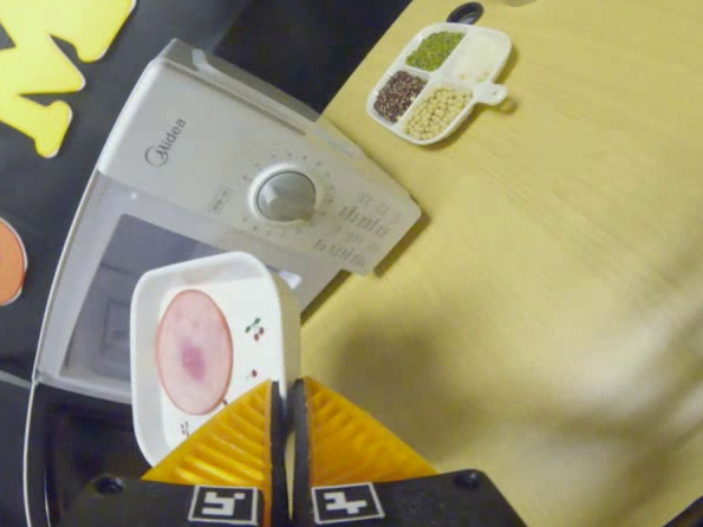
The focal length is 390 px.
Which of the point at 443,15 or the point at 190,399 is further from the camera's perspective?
the point at 443,15

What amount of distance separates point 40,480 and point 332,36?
0.82m

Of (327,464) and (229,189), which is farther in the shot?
(229,189)

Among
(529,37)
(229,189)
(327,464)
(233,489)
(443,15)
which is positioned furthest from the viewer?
(443,15)

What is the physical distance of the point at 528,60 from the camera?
26.3 centimetres

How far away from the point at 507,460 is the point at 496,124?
0.928 feet

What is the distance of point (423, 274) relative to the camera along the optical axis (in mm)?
303

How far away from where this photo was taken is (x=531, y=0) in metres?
0.26

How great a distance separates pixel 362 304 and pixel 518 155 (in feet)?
0.65

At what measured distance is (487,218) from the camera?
10.70 inches

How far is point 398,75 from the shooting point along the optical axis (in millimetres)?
379

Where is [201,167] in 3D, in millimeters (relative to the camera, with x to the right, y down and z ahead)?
(-88, -65, 203)

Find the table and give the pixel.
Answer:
[601,248]

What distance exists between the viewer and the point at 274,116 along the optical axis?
20.9cm

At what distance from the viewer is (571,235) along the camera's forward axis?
0.712 feet

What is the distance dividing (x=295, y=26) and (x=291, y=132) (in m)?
0.44

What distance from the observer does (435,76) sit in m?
0.33

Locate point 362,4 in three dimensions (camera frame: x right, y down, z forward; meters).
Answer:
(0.045, -0.484, 0.488)

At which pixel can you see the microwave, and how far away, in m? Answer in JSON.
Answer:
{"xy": [223, 177], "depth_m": 0.215}
